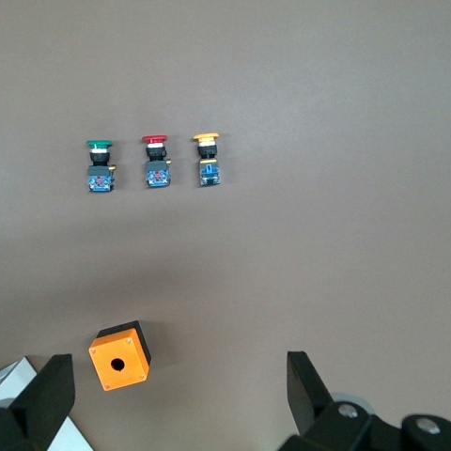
6 centimetres wide hole, the orange box at (118, 356) pass or not
Write 1 for yes and 0 for no. Answer: 0
Distance of the orange box at (118, 356) from the lens? No need to be exact. Answer: Around 57 centimetres
